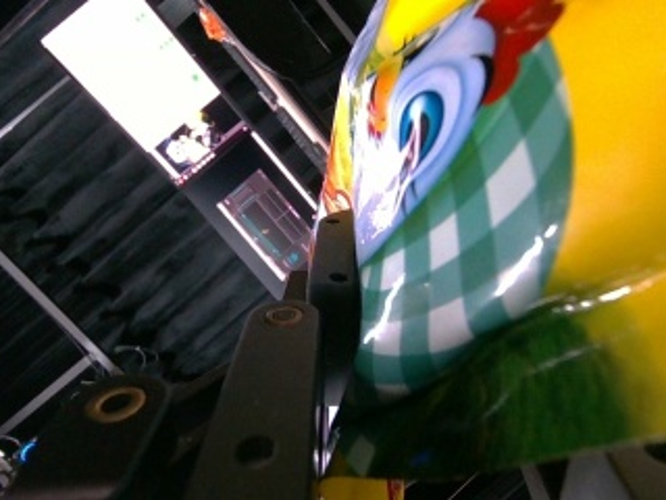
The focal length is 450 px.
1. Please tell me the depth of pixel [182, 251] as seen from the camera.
Approx. 7.3 ft
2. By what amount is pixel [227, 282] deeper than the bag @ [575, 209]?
Approx. 7.1 ft
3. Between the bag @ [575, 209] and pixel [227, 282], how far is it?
Approx. 7.3 ft
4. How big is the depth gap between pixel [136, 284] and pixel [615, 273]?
Approx. 7.2 ft
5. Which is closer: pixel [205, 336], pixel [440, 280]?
Pixel [440, 280]
